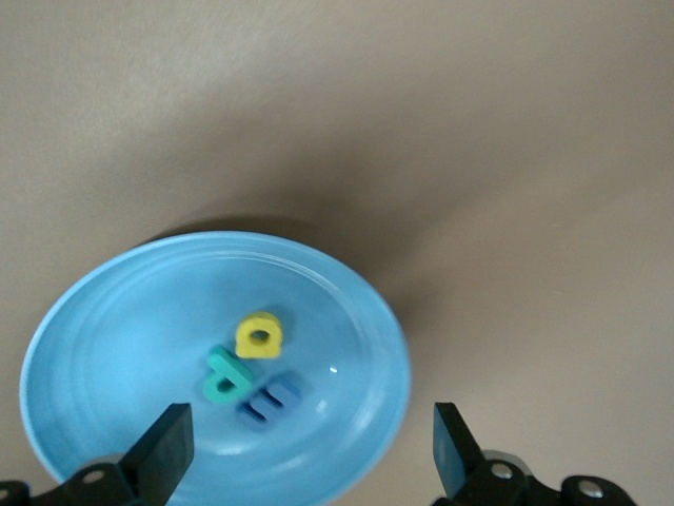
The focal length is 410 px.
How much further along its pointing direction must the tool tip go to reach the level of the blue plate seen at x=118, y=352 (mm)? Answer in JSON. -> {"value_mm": 50}
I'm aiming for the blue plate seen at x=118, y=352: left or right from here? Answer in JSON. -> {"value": "left"}
